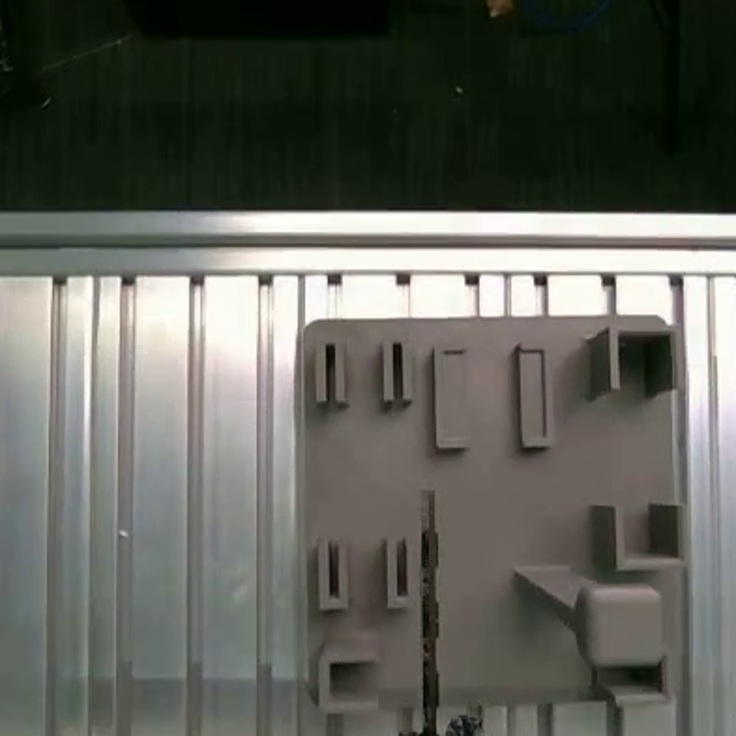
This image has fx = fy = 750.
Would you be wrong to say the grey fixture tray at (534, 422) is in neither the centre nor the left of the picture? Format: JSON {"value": "no"}
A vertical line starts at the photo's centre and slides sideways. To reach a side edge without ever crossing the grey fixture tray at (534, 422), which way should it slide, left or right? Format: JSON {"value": "left"}
